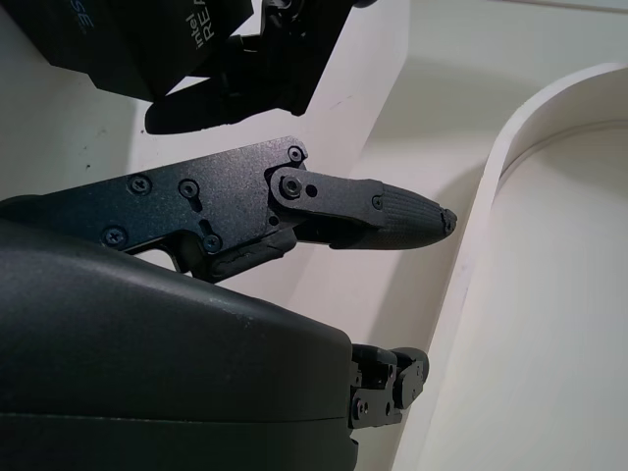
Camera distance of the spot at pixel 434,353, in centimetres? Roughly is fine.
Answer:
65 cm
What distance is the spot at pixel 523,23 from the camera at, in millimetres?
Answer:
1366 mm
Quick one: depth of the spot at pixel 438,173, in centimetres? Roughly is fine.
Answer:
109 cm
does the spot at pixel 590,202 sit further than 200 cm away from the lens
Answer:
No
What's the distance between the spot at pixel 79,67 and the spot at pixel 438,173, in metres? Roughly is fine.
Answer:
1.01 m
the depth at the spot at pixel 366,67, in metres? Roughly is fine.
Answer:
0.69 m
